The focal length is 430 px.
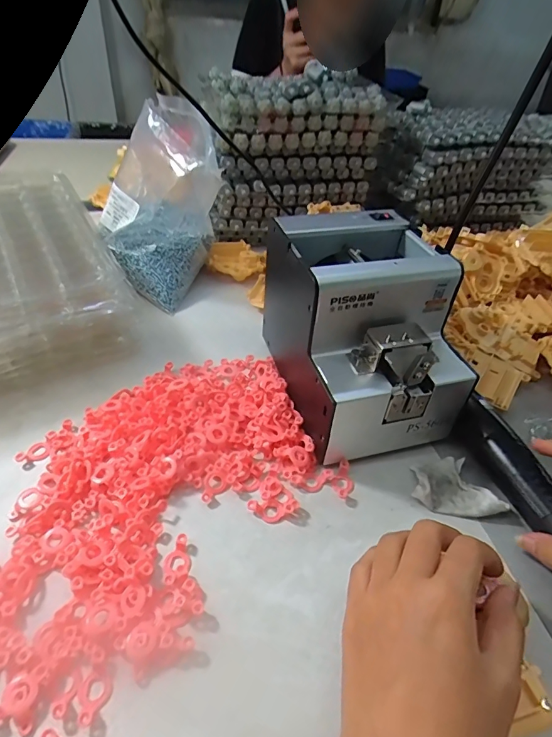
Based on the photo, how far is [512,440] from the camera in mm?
349

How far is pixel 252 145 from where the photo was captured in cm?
56.4

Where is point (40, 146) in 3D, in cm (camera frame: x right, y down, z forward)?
(-56.6, -53.3, 103.1)

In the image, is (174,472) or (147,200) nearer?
(174,472)

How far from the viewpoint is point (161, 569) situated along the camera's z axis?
0.942 feet

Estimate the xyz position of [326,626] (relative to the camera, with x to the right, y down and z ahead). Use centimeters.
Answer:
(3.1, 15.7, 26.2)

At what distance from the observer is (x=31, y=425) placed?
14.95 inches

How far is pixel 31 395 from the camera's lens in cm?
40.8

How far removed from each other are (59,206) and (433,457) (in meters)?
0.48

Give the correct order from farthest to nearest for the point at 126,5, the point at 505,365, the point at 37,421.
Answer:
1. the point at 126,5
2. the point at 505,365
3. the point at 37,421

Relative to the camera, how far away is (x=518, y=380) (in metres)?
0.43

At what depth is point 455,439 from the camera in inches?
15.07

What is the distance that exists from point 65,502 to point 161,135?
14.82 inches

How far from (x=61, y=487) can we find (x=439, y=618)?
26.1 cm

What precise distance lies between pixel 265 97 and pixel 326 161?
0.379ft

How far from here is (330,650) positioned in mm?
252

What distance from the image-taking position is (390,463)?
364 millimetres

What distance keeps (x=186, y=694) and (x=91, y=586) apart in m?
0.09

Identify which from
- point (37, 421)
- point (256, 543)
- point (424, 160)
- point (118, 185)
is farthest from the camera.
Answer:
point (424, 160)

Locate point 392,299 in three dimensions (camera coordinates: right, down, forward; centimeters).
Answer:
(9.1, -5.3, 33.2)

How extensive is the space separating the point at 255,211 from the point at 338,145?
5.66 inches

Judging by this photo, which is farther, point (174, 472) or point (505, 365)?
point (505, 365)

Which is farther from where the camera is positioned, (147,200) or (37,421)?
(147,200)
